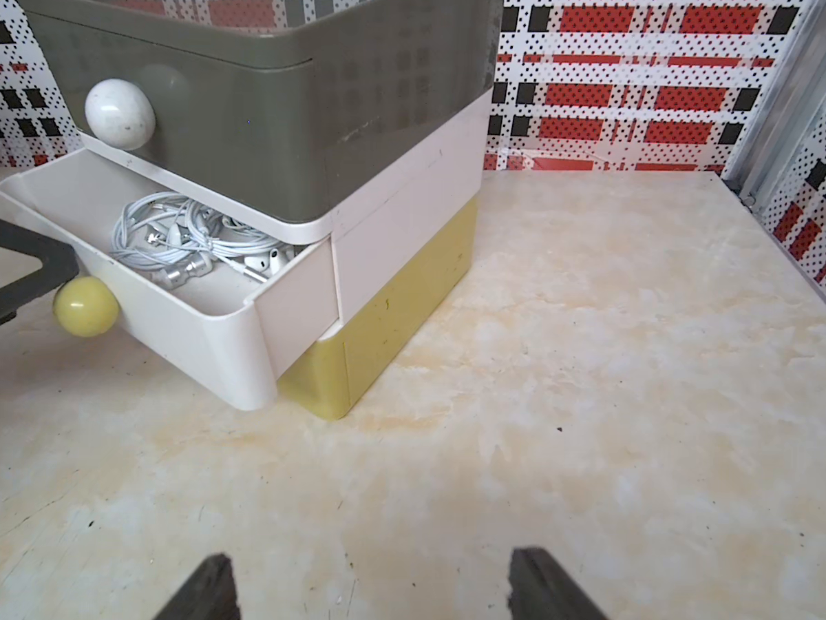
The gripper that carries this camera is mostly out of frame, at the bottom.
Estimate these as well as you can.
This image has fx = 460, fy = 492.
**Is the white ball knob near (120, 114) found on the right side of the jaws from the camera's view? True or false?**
False.

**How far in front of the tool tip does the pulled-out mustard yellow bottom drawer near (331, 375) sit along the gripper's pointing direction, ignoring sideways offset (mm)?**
172

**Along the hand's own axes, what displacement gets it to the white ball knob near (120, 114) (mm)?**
116 left; 74 up; 164 forward

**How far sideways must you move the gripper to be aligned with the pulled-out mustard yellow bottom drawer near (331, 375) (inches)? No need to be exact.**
1 left

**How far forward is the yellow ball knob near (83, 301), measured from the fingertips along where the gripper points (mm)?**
142

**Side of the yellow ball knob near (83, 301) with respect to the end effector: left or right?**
left

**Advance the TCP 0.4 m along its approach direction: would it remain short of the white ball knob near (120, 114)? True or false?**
False.

